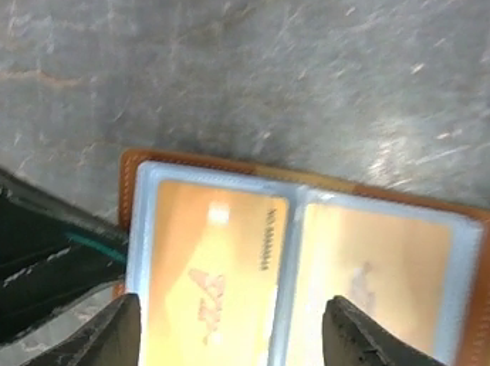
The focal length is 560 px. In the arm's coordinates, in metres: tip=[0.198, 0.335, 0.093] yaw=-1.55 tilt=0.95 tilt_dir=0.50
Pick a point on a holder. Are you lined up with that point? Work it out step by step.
Holder: pixel (311, 298)
Where the gripper would land if lowered vertically: (332, 278)
Error right in the image ~ -0.009 m
Error up in the image ~ -0.008 m
Image right, in the arm's axes = (cos(yaw), sin(yaw)) = (cos(-1.55), sin(-1.55)) = (0.021, -1.000)
Image up, in the arm's axes = (-sin(yaw), cos(yaw)) = (1.000, 0.021)
Move = error right * image right + error up * image up = -0.009 * (0.021, -1.000) + (-0.008) * (1.000, 0.021) = (-0.008, 0.009) m
Goal = tip + move = (0.198, 0.335) + (-0.008, 0.009) = (0.190, 0.344) m
Distance to move = sqrt((-0.008)**2 + 0.009**2) = 0.012 m
Lined up (within 0.02 m)? 0.012 < 0.02, so yes
